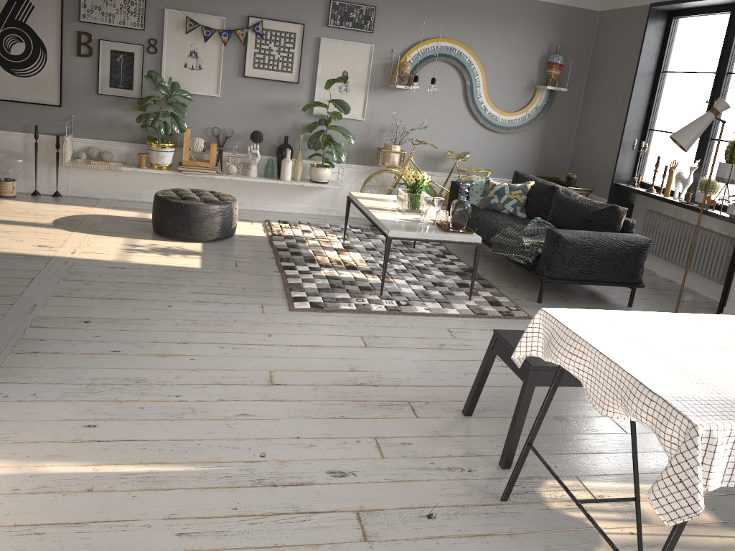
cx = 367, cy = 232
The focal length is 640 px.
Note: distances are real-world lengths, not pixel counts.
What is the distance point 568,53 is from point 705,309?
3.38 m

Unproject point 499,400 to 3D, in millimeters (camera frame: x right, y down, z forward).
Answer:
(684, 871, 3279)

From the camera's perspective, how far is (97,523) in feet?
6.80

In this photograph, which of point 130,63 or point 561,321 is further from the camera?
point 130,63

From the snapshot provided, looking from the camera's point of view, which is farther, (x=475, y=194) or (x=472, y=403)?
(x=475, y=194)

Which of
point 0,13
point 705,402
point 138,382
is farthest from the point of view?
point 0,13

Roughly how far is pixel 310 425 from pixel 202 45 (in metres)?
4.72

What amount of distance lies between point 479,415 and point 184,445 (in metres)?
1.39

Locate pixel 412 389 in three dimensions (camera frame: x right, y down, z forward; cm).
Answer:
(23, 81, 327)

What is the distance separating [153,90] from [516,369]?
5.05m

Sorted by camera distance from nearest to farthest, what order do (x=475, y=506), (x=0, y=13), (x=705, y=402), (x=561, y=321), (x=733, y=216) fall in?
(x=705, y=402) < (x=561, y=321) < (x=475, y=506) < (x=733, y=216) < (x=0, y=13)

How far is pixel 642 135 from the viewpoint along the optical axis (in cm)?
671

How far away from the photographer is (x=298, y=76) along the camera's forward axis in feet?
21.9

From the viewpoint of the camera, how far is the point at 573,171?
757cm

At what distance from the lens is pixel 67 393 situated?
2.82m

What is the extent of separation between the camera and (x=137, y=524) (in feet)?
6.86

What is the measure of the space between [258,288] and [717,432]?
3.32 metres

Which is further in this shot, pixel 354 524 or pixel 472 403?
pixel 472 403

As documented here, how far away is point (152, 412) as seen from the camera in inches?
108

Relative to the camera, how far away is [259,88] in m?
6.65

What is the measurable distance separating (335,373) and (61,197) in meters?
4.32

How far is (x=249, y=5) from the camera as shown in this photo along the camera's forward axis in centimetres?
642

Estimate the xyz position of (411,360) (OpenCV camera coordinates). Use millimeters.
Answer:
(252, 733, 3623)
